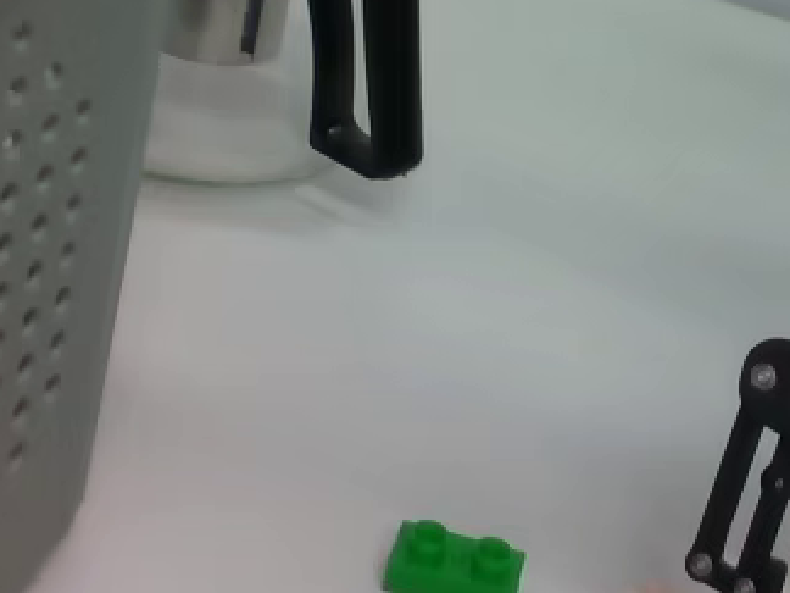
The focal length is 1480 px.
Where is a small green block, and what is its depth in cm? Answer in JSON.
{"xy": [447, 569], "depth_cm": 35.2}
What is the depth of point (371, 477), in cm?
39.2
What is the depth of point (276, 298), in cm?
46.6
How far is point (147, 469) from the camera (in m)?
0.377
